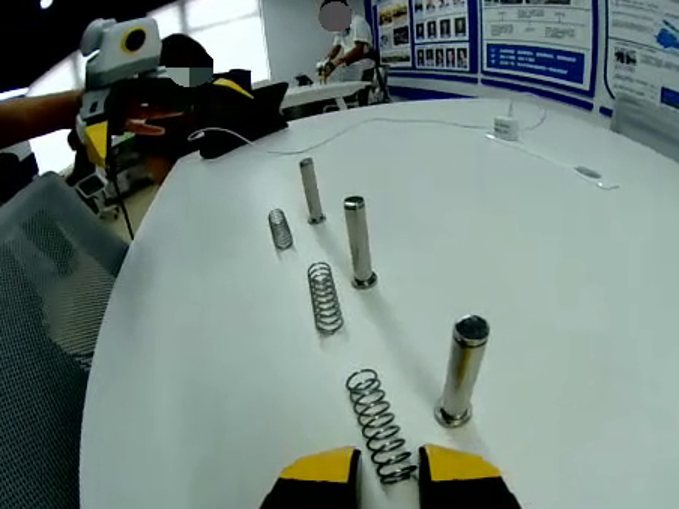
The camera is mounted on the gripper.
(1) camera to the point at (x=553, y=269) distance pls
Tell me briefly.
Solution: The point at (x=553, y=269) sits 19 cm from the camera.
(2) Estimate how far from the lens the point at (x=138, y=335) is. Use a full sentence.
Solution: The distance from the camera to the point at (x=138, y=335) is 20 cm.
(3) Work out how far the point at (x=156, y=204) is from the point at (x=138, y=335). Use a full sentence.
Solution: The vector from the point at (x=156, y=204) to the point at (x=138, y=335) has a length of 33 cm.
(4) Find the depth of the point at (x=156, y=204). Use a full sentence.
Solution: Seen from the camera, the point at (x=156, y=204) lies at a depth of 45 cm.
(5) For this image, is the point at (x=503, y=391) less than 6.2 cm away from the camera?
Solution: No
(6) Figure out whether the point at (x=410, y=72) or the point at (x=302, y=410) is nearer the camera. Use a full sentence.
Solution: Of the point at (x=302, y=410) and the point at (x=410, y=72), nearest the camera position is the point at (x=302, y=410).
(7) how far the point at (x=503, y=391) from the point at (x=553, y=269)
Use a full sentence.
Solution: Measured in 3D, the distance from the point at (x=503, y=391) to the point at (x=553, y=269) is 11 cm.
(8) distance from camera to the point at (x=454, y=302)? Use a full sentence.
Solution: Along the camera's viewing axis, the point at (x=454, y=302) is 18 cm out.
